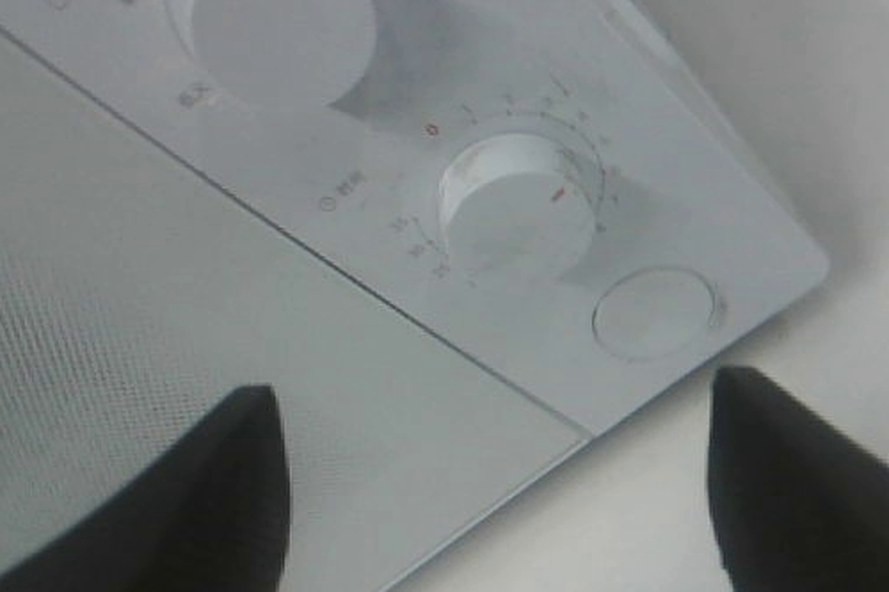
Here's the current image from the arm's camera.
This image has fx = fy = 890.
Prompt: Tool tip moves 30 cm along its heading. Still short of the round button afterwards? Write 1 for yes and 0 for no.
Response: 0

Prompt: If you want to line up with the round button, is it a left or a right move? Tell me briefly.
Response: Right!

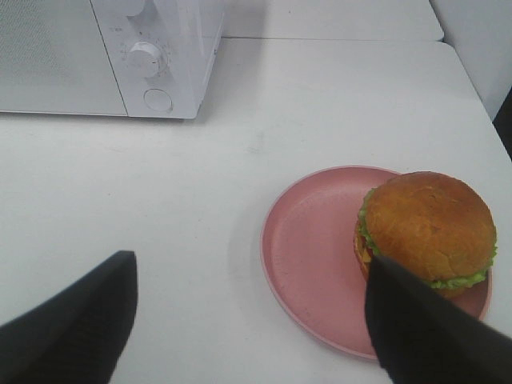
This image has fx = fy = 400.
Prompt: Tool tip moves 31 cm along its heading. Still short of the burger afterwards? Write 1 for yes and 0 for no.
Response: 0

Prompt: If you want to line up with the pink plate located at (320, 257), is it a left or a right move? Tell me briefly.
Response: Right!

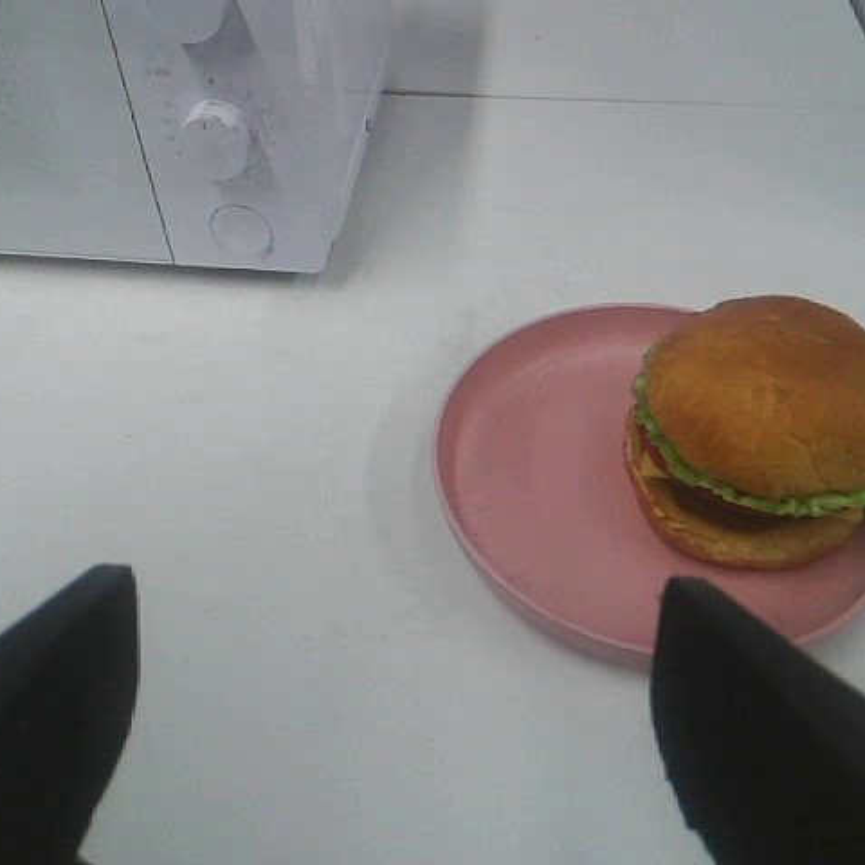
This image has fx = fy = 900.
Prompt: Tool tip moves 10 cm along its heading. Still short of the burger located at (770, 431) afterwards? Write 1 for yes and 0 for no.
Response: 1

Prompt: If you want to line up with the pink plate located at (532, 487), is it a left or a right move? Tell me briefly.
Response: Right!

